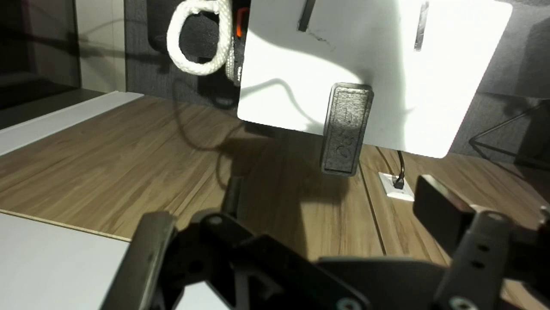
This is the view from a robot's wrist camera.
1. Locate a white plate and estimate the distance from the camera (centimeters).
column 284, row 99, 44.2 cm
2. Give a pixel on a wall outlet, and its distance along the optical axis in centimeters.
column 397, row 187, 93.3 cm
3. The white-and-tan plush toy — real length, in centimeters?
No white-and-tan plush toy in view, so I can't say.
